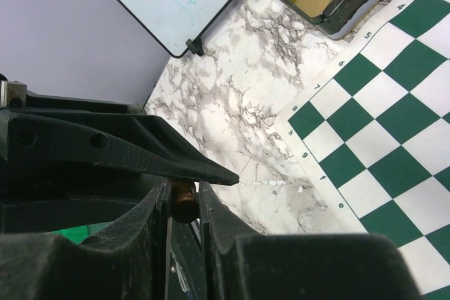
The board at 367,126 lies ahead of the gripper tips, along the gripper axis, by 12 cm.
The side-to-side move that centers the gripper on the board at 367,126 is 19 cm right.
